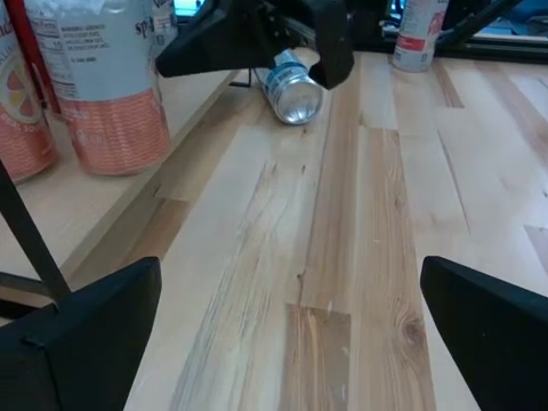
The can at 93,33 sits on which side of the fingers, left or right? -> left
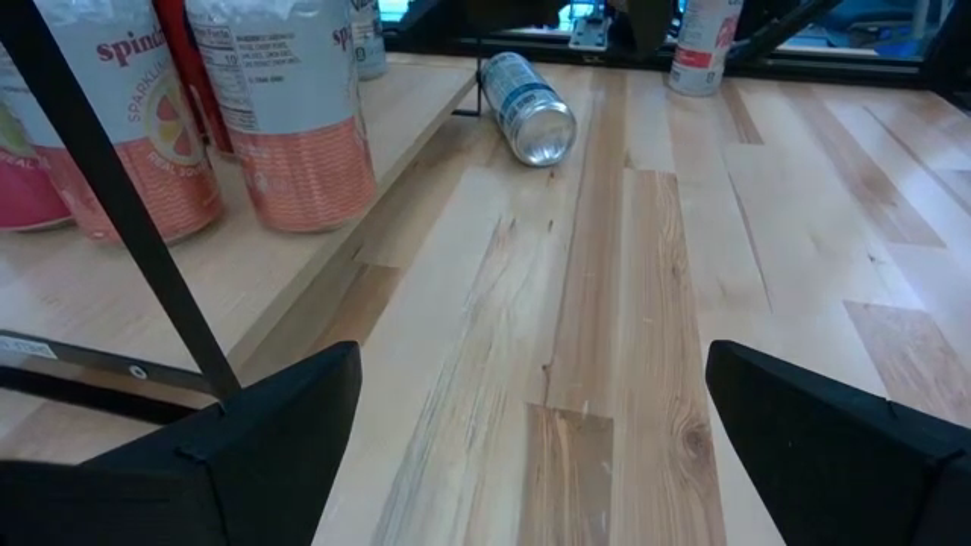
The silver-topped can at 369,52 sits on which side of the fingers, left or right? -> left
